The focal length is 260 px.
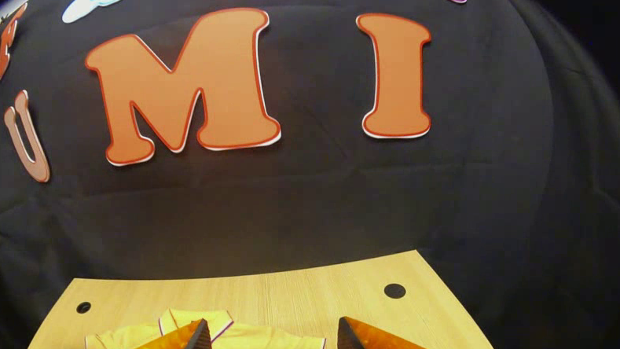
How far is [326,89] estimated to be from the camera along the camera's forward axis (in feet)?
1.447

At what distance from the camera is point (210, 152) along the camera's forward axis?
1.464 feet

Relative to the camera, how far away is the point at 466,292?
2.333 ft

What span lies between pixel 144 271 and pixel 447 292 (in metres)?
0.793

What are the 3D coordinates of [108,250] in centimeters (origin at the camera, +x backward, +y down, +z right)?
(-48.4, 21.1, -53.1)

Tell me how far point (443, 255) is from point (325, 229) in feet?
1.409

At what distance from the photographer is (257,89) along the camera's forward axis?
41.6 cm

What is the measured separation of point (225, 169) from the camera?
46.5cm

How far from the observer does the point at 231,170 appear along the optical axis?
469mm

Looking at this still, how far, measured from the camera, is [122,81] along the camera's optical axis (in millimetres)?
350

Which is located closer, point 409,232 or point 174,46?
point 174,46

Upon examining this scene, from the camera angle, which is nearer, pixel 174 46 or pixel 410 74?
pixel 174 46

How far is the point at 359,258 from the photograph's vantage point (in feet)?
2.067

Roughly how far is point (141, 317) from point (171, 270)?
172 millimetres

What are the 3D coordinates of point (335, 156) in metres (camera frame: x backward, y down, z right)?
(-0.495, -0.042, 0.050)

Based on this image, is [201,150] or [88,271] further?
[88,271]

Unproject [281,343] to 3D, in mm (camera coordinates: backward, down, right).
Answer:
(-373, 356, -40)

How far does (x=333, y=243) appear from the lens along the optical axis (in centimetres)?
59.0

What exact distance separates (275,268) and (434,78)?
25.18 inches

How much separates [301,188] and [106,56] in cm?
51.5

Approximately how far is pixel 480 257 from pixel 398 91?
0.704 metres
